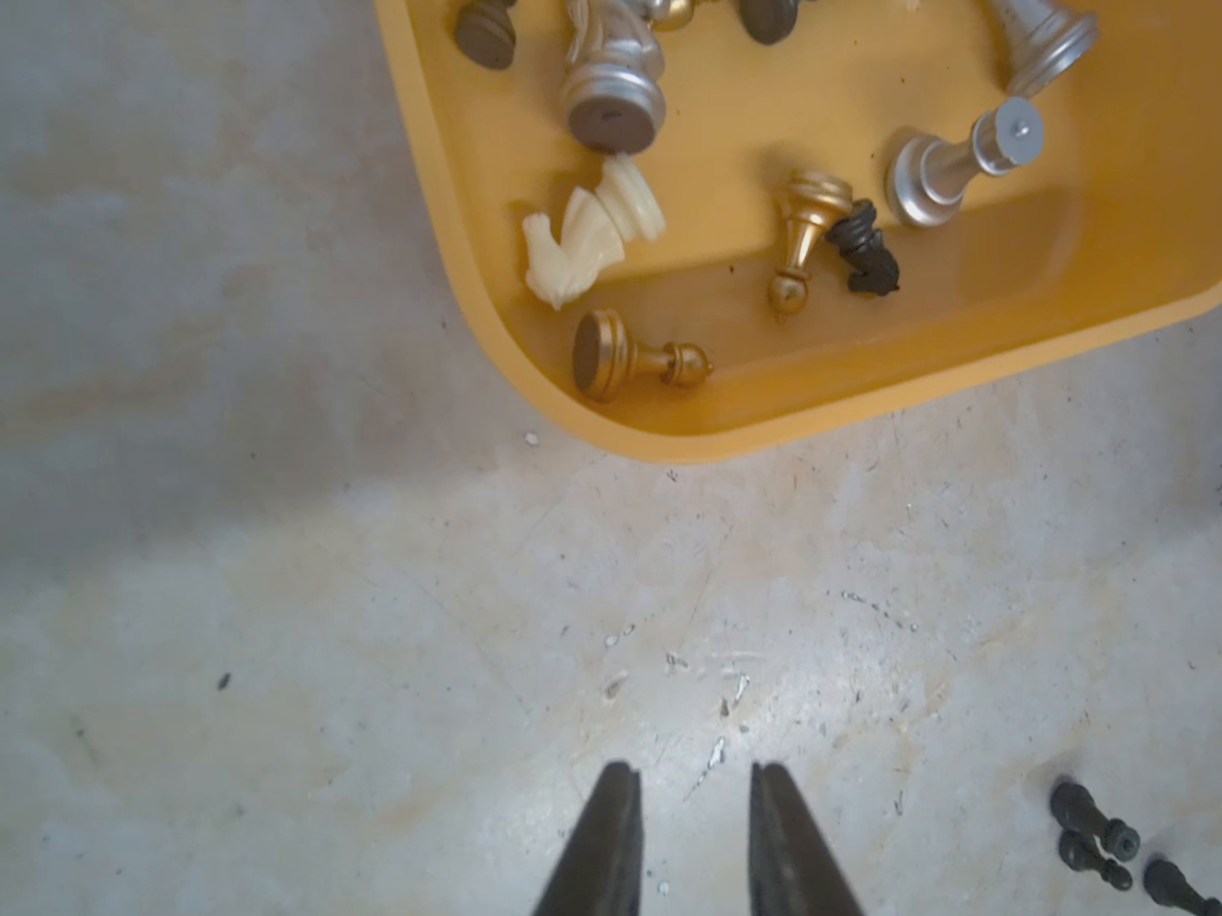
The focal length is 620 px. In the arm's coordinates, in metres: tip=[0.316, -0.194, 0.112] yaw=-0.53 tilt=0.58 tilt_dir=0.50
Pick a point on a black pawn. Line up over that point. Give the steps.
Black pawn: pixel (482, 26)
Going straight down, the gripper lands at: (569, 610)
Gap right in the picture ≈ -0.026 m
Gap up in the picture ≈ 0.154 m
Picture right, in the arm's axes = (cos(yaw), sin(yaw)) = (cos(-0.53), sin(-0.53)) = (0.863, -0.506)
Picture up, in the arm's axes = (-sin(yaw), cos(yaw)) = (0.506, 0.863)
Move = gap right × picture right + gap up × picture up = -0.026 × (0.863, -0.506) + 0.154 × (0.506, 0.863) = (0.055, 0.146) m
Goal = tip + move = (0.316, -0.194) + (0.055, 0.146) = (0.371, -0.048) m
Length of the move = √(0.055² + 0.146²) = 0.156 m
Lined up already (within 0.02 m)? 0.156 ≥ 0.02, so no
